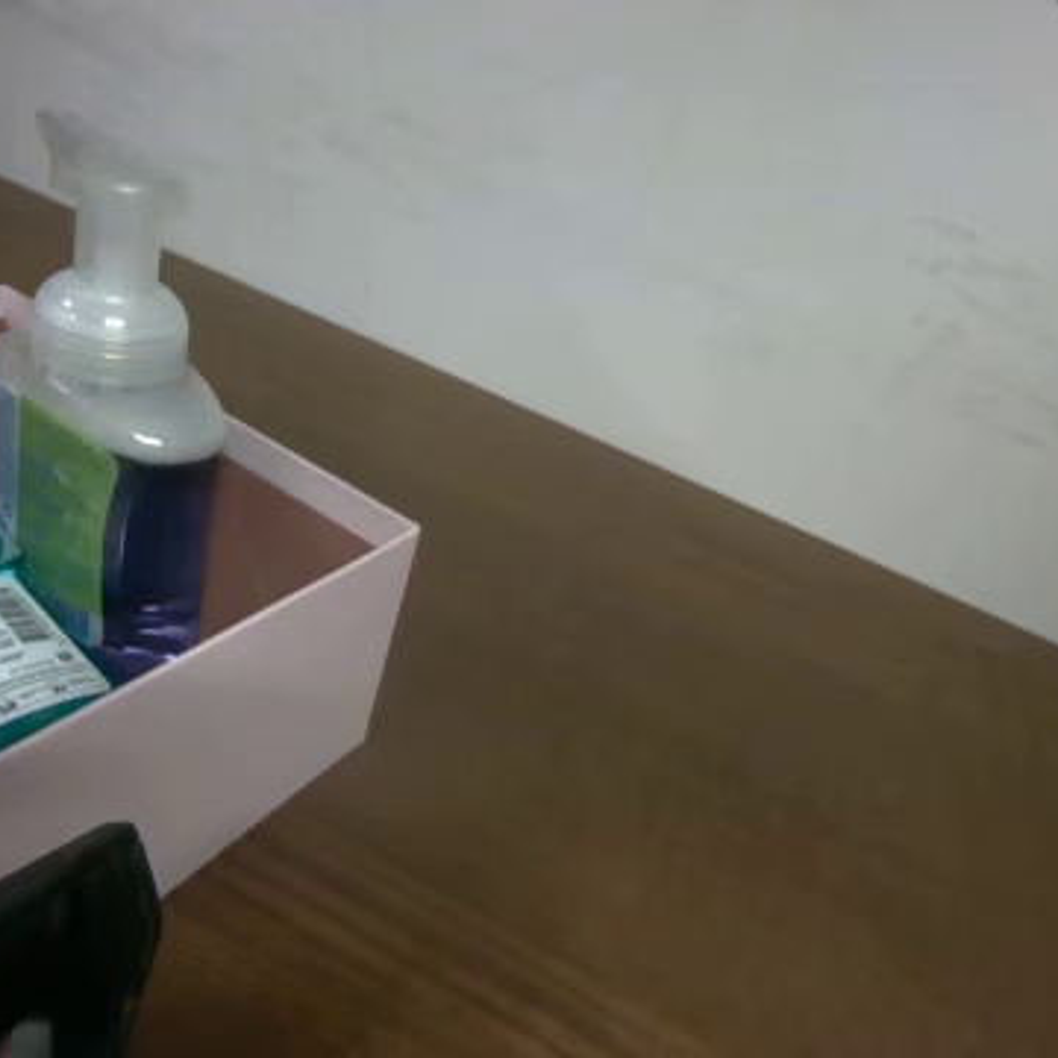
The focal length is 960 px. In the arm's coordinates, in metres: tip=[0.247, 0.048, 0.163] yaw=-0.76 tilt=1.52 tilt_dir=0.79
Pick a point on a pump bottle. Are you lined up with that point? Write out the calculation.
Pump bottle: at (110, 365)
Spot straight below the gripper: below the image
Gap right in the image ≈ -0.136 m
Gap up in the image ≈ 0.198 m
Image right, in the arm's axes = (cos(yaw), sin(yaw)) = (cos(-0.76), sin(-0.76)) = (0.725, -0.689)
Image up, in the arm's axes = (-sin(yaw), cos(yaw)) = (0.689, 0.725)
Move = gap right × image right + gap up × image up = -0.136 × (0.725, -0.689) + 0.198 × (0.689, 0.725) = (0.038, 0.237) m
New position = tip + move = (0.247, 0.048) + (0.038, 0.237) = (0.285, 0.285) m
Length of the move = √(0.038² + 0.237²) = 0.240 m
Lined up (within 0.02 m)? 0.240 ≥ 0.02, so no
